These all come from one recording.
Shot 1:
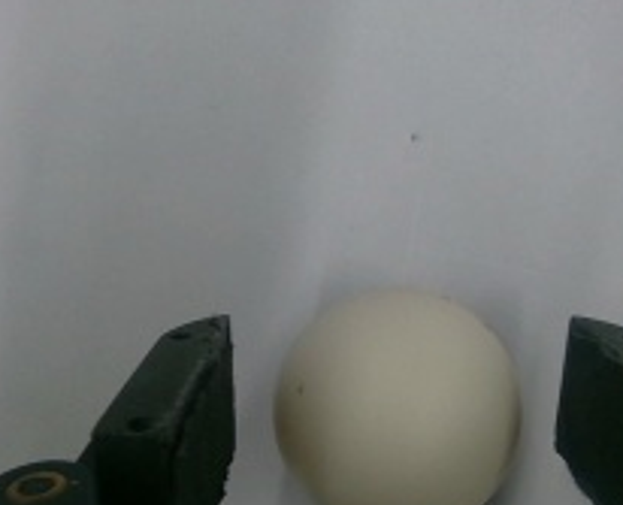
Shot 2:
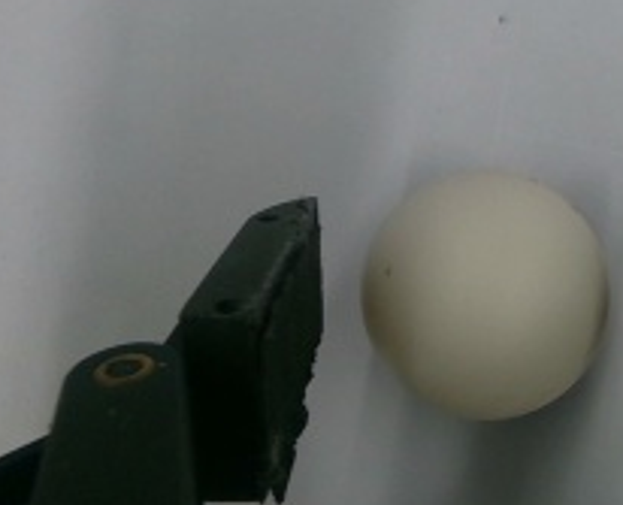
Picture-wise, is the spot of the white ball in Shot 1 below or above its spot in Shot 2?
below
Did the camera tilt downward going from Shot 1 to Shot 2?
yes
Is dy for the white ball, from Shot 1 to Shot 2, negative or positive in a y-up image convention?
positive
